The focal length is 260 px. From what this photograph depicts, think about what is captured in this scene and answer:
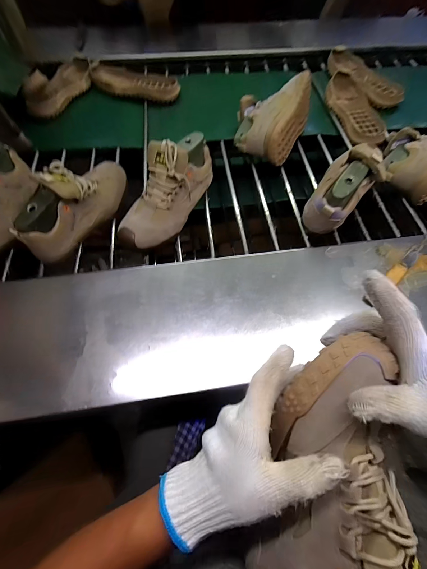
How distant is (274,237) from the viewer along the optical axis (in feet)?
1.910

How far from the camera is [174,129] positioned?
748 mm

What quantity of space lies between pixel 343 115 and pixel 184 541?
3.228 feet

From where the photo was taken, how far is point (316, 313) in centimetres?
46.3

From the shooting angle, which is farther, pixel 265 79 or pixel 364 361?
pixel 265 79

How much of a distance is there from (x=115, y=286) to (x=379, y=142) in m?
0.795

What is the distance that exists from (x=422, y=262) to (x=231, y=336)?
0.417 m

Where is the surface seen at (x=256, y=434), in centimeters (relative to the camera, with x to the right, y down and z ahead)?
(3.8, 13.4, 23.1)

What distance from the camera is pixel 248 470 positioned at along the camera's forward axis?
218mm

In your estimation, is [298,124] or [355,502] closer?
[355,502]

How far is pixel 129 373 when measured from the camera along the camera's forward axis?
40.5cm

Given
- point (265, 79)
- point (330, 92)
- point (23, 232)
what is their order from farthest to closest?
1. point (265, 79)
2. point (330, 92)
3. point (23, 232)

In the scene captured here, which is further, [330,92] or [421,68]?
[421,68]

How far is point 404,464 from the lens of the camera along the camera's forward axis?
965 millimetres

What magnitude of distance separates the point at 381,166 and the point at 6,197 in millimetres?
754

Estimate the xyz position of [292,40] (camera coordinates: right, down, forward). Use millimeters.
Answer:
(313, -974, 1029)

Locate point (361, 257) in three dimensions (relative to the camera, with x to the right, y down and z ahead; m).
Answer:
(0.298, -0.054, 0.521)

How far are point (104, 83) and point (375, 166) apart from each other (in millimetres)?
814

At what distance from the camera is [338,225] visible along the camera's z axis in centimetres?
54.5

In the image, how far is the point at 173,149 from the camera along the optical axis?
48.0 cm

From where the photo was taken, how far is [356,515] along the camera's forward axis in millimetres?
218

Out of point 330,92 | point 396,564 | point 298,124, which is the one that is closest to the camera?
point 396,564

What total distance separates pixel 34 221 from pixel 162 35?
38.58 inches
